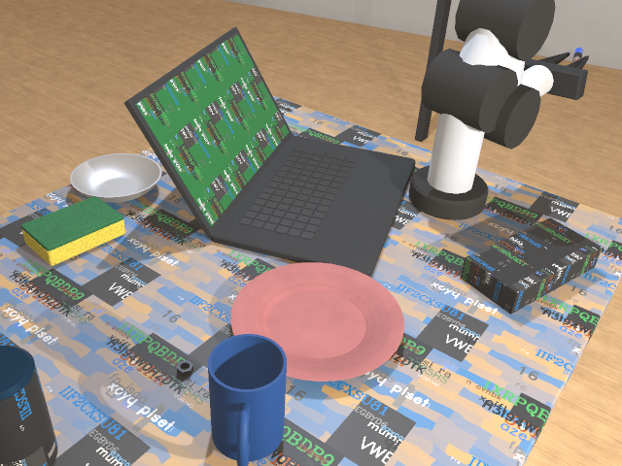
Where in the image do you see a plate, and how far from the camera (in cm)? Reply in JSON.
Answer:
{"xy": [322, 319], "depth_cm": 77.9}

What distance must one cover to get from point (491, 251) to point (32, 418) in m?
0.592

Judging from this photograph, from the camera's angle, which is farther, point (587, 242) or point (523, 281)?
point (587, 242)

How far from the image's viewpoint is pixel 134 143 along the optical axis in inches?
104.45

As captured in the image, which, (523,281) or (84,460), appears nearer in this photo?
(84,460)

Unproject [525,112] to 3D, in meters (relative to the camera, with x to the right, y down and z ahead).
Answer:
(0.316, -0.178, 0.934)

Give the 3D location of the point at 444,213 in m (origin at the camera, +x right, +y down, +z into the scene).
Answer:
(0.206, -0.031, 0.978)

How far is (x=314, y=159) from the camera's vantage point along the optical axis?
109.8cm

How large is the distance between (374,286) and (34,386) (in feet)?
1.403

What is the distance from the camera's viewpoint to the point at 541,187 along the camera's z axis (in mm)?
2528

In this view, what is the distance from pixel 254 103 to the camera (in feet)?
3.551

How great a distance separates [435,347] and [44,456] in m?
0.437

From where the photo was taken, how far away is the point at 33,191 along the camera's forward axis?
2304mm

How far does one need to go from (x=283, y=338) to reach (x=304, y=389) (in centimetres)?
7.8

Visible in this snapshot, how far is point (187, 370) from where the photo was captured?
2.279 ft

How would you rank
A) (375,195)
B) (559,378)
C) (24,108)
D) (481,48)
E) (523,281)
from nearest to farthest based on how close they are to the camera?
(559,378) < (523,281) < (481,48) < (375,195) < (24,108)

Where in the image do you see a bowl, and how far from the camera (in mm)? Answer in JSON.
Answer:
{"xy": [116, 177], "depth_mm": 1031}

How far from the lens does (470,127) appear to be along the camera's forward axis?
921 mm

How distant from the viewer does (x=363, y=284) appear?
32.46 inches
